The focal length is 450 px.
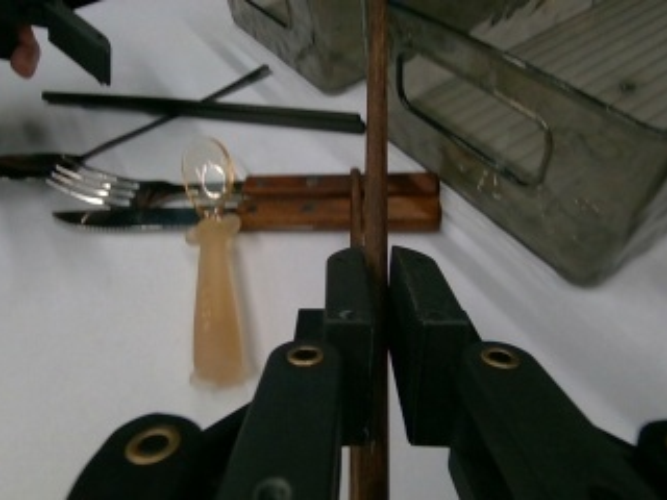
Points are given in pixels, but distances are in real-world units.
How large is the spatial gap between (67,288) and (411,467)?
17.6 cm

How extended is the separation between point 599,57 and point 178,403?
302mm

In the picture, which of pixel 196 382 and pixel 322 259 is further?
pixel 322 259

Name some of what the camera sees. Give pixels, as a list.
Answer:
- chopstick [374,126]

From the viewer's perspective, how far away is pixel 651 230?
169 mm

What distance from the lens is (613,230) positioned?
157 millimetres

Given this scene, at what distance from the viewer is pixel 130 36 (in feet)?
1.241

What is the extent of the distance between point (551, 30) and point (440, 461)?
0.287 m

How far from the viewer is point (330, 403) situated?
5.8 centimetres

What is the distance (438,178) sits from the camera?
0.215m

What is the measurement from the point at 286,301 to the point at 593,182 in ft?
0.406

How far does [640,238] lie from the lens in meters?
0.167

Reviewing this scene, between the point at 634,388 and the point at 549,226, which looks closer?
the point at 634,388

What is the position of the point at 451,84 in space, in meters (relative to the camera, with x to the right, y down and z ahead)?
(0.048, -0.067, 0.183)

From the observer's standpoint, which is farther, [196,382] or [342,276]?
[196,382]

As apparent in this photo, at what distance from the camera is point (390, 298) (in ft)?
0.298

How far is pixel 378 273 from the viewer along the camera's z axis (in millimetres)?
95

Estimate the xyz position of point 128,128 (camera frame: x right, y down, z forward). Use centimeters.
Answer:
(-13.4, -8.0, 29.4)
